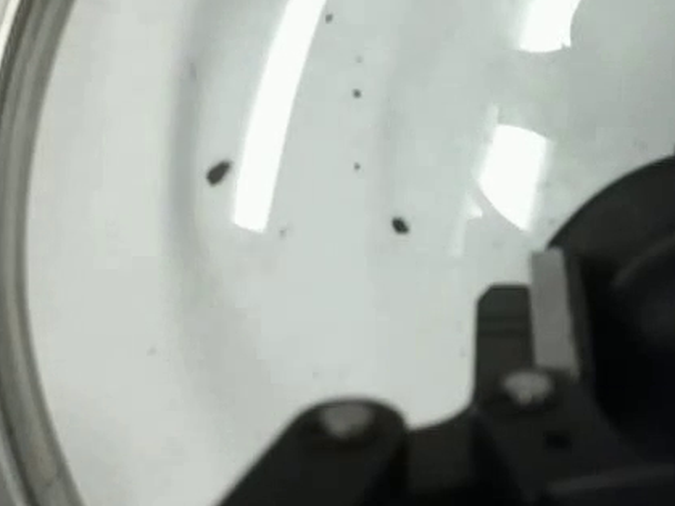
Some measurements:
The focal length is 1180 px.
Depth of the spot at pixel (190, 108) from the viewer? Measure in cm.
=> Roughly 28.3 centimetres from the viewpoint.
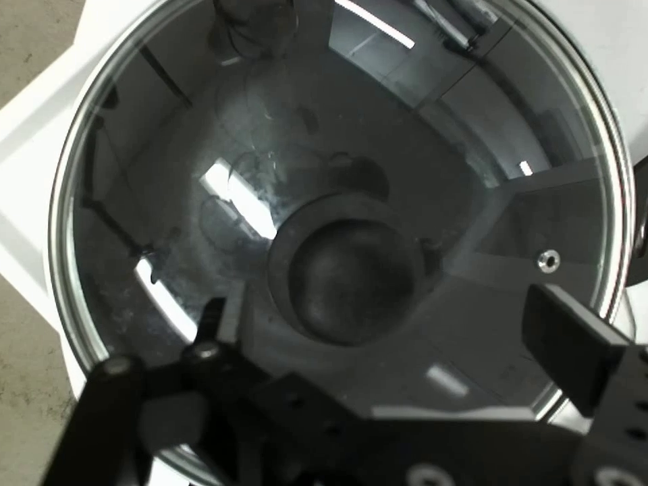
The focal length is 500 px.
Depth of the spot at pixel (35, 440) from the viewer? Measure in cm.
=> Roughly 131.3 centimetres from the viewpoint.
